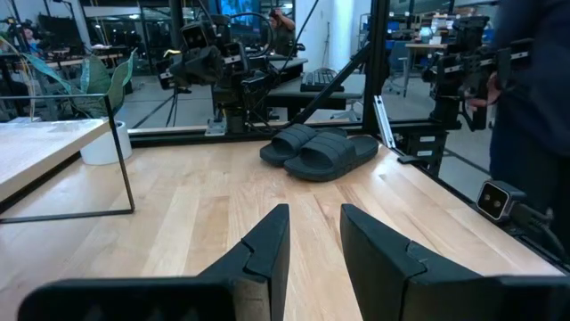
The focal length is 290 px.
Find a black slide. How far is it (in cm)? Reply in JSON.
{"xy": [333, 154], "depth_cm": 52.9}
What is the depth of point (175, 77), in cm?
53.6
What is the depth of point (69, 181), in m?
0.528
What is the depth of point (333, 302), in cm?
28.4
